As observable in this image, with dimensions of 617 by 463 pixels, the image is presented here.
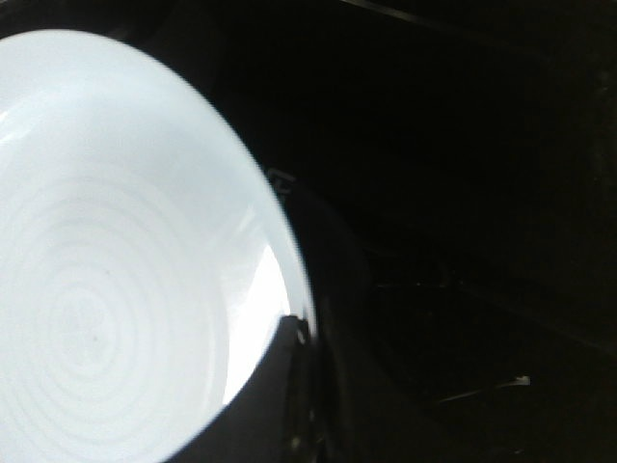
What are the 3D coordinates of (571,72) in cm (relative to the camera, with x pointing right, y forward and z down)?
(10.5, 18.9, -5.8)

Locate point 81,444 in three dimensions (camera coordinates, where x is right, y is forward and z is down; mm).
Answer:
(-70, 149, 70)

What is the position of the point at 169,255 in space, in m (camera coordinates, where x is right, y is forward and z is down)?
(-0.040, 0.139, 0.010)

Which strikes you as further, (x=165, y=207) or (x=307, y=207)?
(x=307, y=207)

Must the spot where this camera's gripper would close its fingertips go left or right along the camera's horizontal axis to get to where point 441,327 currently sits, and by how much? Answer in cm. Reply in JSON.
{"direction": "right", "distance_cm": 5.1}

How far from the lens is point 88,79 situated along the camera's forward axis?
13.9cm

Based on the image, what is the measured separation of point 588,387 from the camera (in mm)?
177

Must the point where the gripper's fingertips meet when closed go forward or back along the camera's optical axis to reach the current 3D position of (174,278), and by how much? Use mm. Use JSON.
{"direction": "forward", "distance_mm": 22}

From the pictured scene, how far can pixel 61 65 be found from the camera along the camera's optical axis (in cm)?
13.8

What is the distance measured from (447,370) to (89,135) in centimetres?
15.4

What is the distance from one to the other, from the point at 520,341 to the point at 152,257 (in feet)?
0.457

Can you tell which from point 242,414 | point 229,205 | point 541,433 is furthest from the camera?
point 541,433

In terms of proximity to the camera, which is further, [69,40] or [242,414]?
[69,40]

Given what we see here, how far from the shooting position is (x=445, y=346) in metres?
0.189

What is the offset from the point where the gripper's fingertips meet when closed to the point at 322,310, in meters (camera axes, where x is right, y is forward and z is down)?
(0.001, 0.006, -0.009)

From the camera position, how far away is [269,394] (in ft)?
0.259

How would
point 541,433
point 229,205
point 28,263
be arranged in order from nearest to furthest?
point 229,205 → point 28,263 → point 541,433

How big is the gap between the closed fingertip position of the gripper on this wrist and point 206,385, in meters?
0.040

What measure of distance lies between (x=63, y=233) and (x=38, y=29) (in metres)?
0.154

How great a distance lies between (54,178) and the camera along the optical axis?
0.488 feet

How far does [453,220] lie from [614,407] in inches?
3.48

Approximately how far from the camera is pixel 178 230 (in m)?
0.137

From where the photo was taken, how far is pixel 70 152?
0.147 m

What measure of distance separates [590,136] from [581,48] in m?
0.036

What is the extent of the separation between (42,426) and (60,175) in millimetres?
81

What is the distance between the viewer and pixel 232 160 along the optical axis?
141 millimetres
